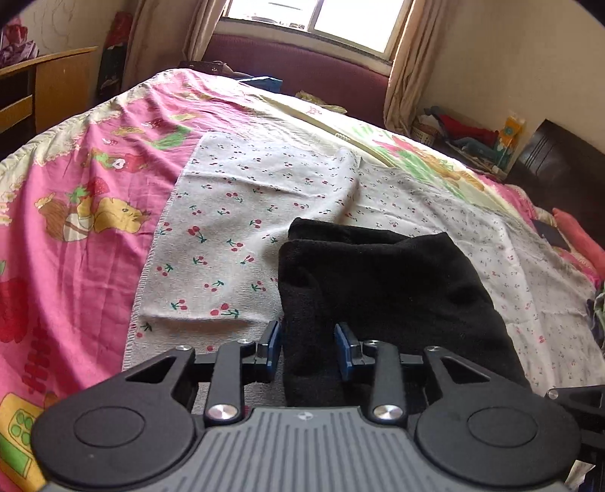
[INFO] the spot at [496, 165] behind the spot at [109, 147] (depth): 1189 millimetres
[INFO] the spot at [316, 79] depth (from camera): 1707 millimetres
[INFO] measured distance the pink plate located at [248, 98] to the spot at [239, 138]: No pink plate visible
